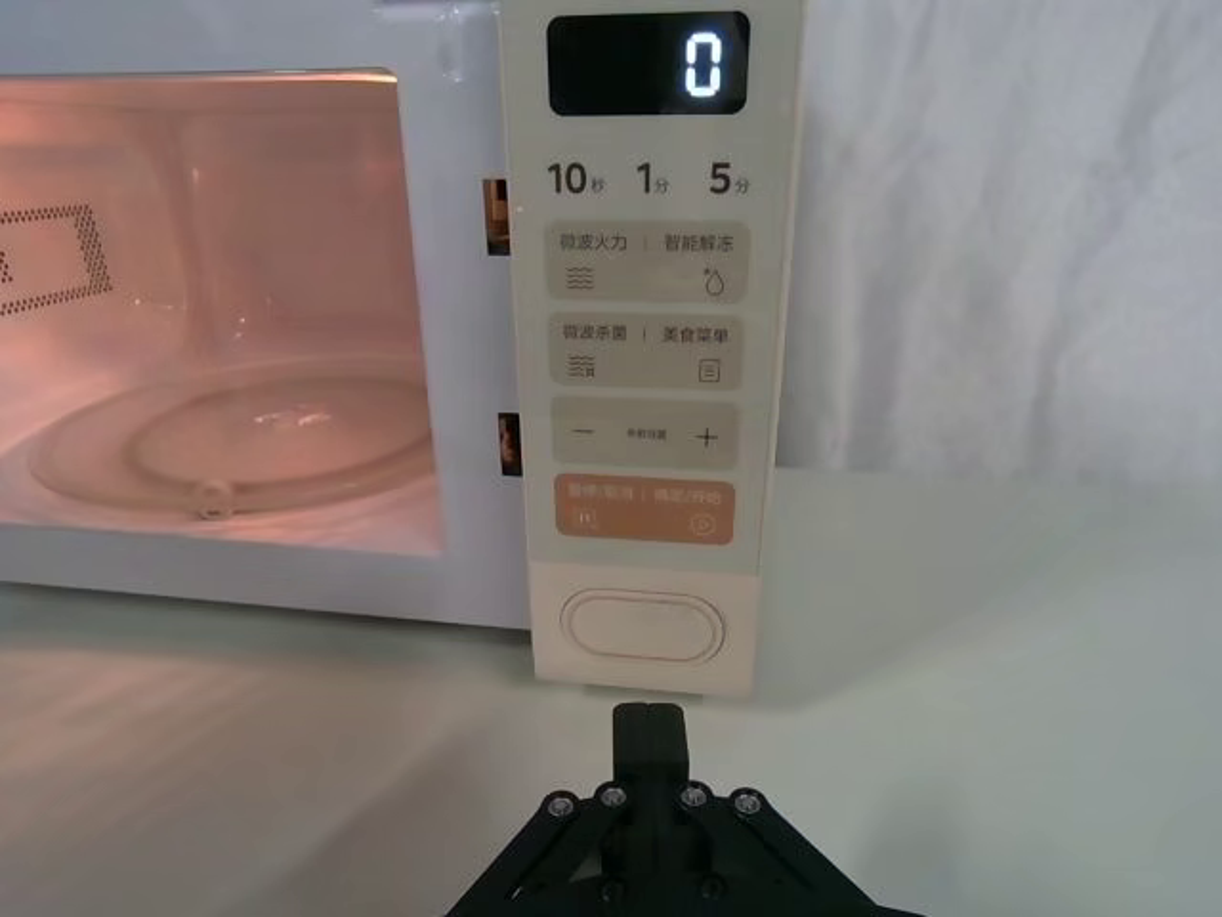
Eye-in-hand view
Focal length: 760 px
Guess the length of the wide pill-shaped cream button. Approx. 5.8 centimetres.
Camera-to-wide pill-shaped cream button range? Approx. 26.6 centimetres.
